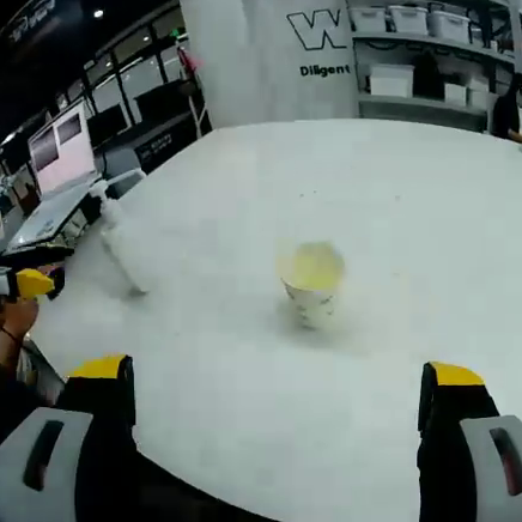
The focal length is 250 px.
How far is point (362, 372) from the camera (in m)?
0.234
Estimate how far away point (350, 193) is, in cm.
50.2
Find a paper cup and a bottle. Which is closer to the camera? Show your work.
Paper cup: at (313, 269), depth: about 28.2 cm
Bottle: at (116, 242), depth: about 32.6 cm
Comparison: 28.2 < 32.6
Closer: paper cup
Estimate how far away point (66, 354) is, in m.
0.308
